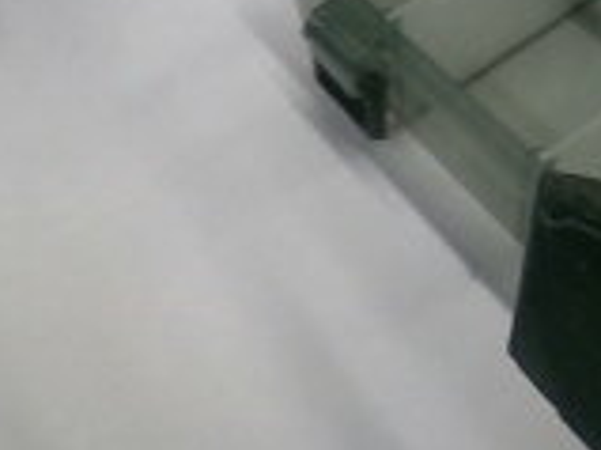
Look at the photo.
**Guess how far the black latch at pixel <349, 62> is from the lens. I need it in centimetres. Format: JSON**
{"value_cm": 19.8}

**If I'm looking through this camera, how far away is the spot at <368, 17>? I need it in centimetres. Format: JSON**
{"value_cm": 19.0}

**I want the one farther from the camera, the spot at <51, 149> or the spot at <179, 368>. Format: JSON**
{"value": "spot at <51, 149>"}

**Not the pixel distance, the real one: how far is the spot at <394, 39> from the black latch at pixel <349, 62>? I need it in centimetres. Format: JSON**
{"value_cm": 1.5}

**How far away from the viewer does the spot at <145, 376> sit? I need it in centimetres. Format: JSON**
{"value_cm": 19.8}

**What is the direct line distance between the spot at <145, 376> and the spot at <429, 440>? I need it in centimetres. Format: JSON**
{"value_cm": 6.8}

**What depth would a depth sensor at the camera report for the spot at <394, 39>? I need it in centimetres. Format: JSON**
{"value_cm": 18.7}

